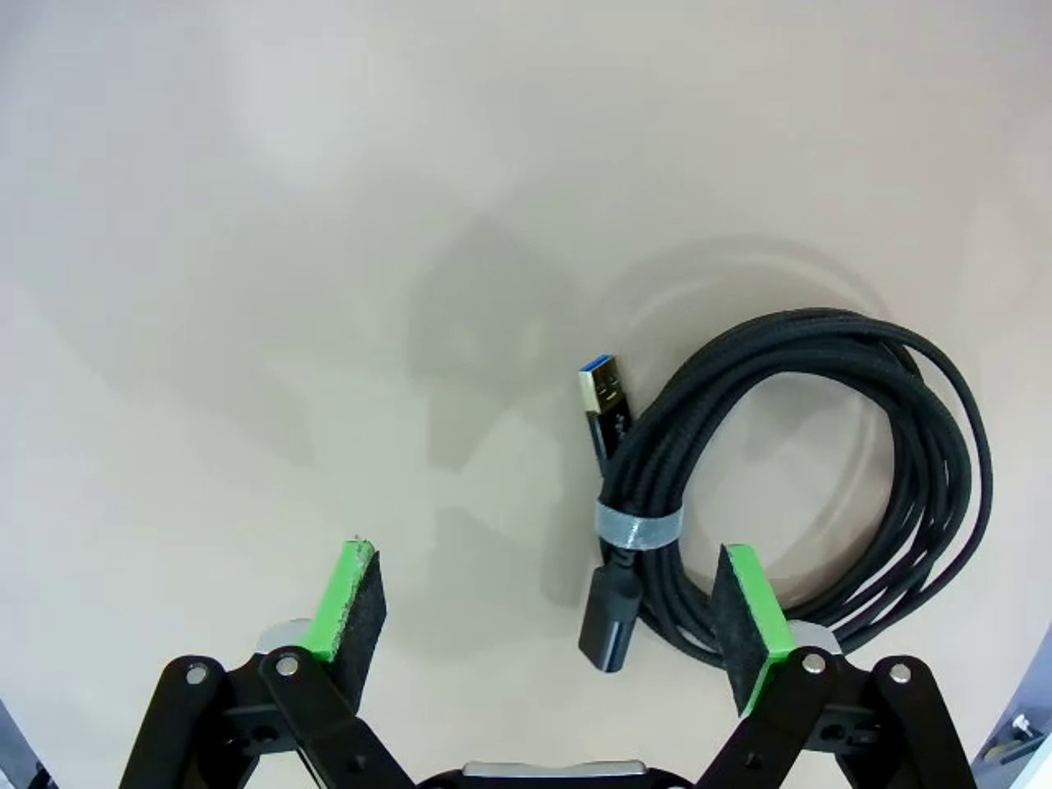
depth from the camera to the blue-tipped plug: 6.3 inches
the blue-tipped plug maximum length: 1.0 inches
